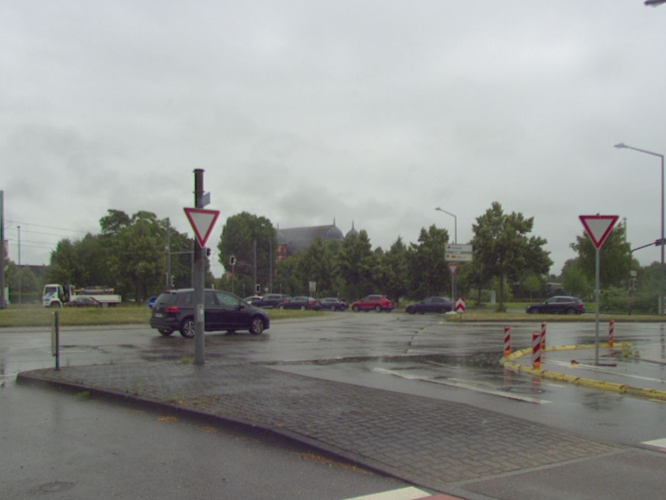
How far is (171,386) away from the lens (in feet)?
30.9

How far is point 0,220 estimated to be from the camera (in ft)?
155

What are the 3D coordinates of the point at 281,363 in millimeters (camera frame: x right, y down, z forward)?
(-1164, 2498, 14913)

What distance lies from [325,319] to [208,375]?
101 ft

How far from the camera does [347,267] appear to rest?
76268 millimetres

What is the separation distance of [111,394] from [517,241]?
5696 cm

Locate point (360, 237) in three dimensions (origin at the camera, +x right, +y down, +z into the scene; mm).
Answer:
(3268, -1482, 79772)

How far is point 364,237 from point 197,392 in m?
71.5

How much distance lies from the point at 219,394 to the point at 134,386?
5.25ft

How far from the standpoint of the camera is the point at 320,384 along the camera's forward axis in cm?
963

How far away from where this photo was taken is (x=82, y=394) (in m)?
9.19

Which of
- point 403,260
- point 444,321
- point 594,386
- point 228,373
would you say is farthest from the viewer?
point 403,260

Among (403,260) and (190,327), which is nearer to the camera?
(190,327)

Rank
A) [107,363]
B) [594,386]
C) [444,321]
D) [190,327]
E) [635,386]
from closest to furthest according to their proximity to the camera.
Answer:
[635,386] → [594,386] → [107,363] → [190,327] → [444,321]

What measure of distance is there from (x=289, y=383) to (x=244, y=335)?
13114mm

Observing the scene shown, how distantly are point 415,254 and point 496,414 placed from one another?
2229 inches

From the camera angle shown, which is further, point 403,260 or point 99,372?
point 403,260

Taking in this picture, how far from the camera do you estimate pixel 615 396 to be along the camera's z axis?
10.2 meters

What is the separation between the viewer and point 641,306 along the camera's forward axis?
205 feet

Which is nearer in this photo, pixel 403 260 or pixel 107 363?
pixel 107 363

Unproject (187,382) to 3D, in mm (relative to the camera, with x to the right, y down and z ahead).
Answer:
(-2221, 1957, 9895)

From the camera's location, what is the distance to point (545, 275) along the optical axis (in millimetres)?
63771

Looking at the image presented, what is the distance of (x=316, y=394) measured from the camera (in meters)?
8.40
